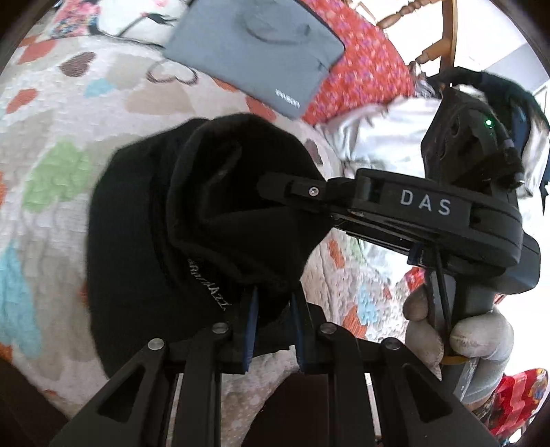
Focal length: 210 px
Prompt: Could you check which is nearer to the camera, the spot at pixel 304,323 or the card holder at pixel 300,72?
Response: Not found.

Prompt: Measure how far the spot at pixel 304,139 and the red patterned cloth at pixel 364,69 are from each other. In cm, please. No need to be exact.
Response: 32 cm.

